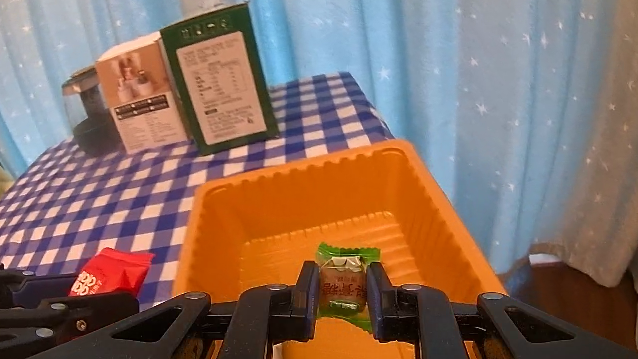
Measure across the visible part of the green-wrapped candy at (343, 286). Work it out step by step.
Real size ≈ 2.9 cm
Edge pixels: (338, 319), (349, 247)
Size in the image = √((349 − 338)² + (319 − 247)²) = 73 px
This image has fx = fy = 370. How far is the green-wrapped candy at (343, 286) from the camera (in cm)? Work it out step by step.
Depth = focal length × real size / size in the image = 370 × 2.9 / 73 = 14.7 cm
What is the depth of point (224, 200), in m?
0.35
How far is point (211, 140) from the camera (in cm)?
52.5
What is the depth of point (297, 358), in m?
0.25
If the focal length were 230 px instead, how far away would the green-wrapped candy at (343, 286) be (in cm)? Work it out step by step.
Depth = focal length × real size / size in the image = 230 × 2.9 / 73 = 9.1 cm
